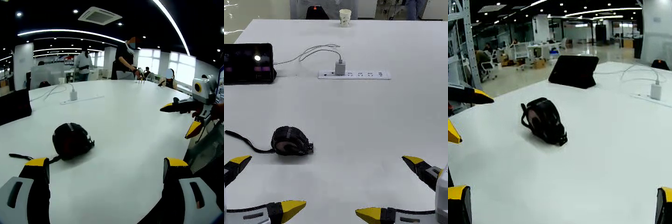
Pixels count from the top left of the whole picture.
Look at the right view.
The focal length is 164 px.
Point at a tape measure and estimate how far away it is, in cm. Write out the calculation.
Position in the image: (544, 119)
Opposite edges: (533, 100), (550, 143)
Size in the image = sqrt((550 - 533)^2 + (143 - 100)^2) = 46 px
Real size ≈ 9.7 cm
Depth = focal length * real size / size in the image = 164 * 9.7 / 46 = 34.6 cm
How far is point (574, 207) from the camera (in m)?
0.20
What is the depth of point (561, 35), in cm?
497.4
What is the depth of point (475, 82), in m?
0.98
